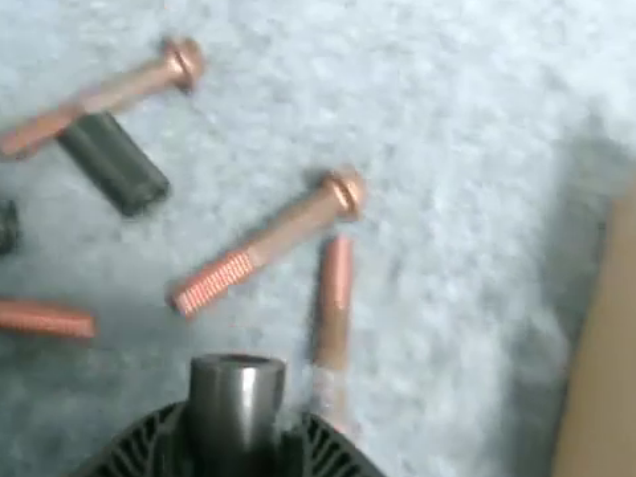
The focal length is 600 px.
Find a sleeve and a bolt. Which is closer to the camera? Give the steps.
Sleeve: at (235, 386), depth ≈ 10.6 cm
Bolt: at (268, 241), depth ≈ 18.4 cm
Comparison: 10.6 < 18.4
Closer: sleeve
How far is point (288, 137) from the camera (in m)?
0.212
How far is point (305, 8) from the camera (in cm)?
23.6
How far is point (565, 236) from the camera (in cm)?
21.8
